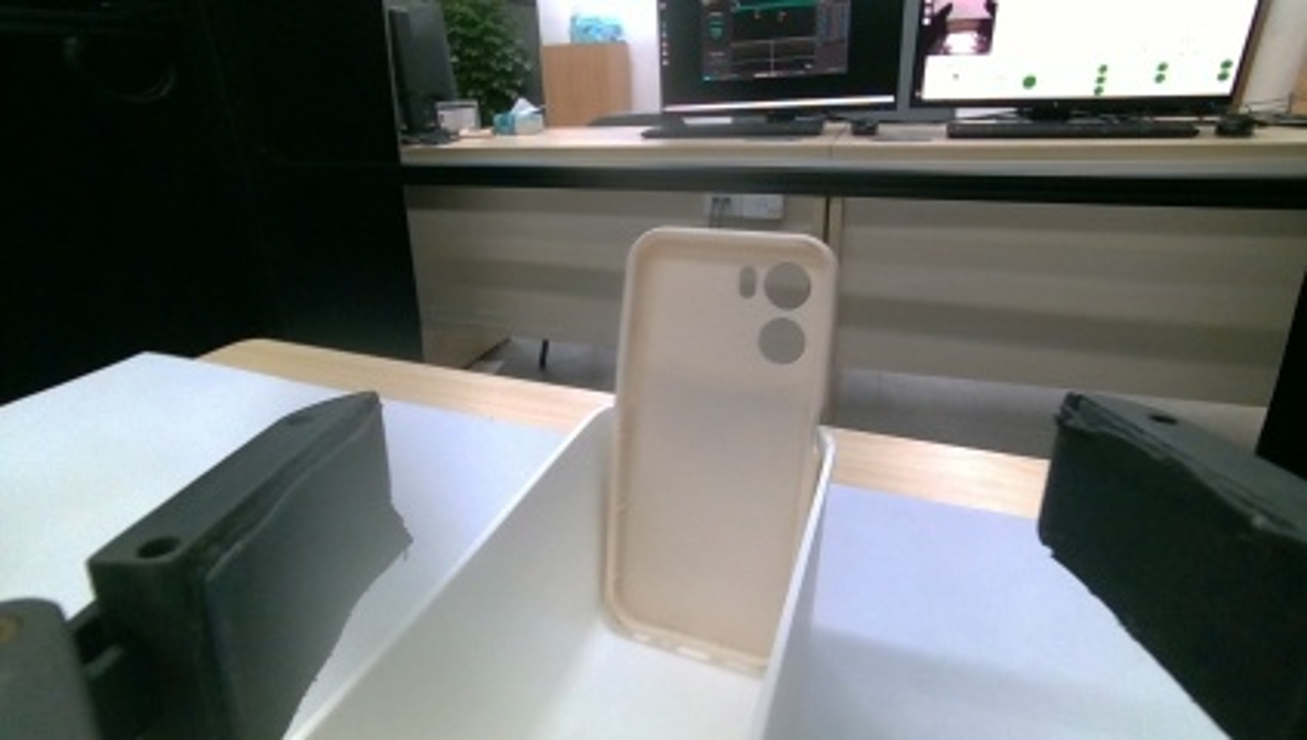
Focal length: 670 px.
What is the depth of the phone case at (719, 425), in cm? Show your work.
Physical size ≈ 16.8 cm
Edge pixels: (703, 652), (734, 233)
Size in the image = sqrt((734 - 703)^2 + (652 - 233)^2) = 420 px
Depth = focal length * physical size / size in the image = 670 * 16.8 / 420 = 26.8 cm
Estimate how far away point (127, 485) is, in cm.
41.4
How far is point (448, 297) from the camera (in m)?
1.837
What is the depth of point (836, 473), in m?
0.425
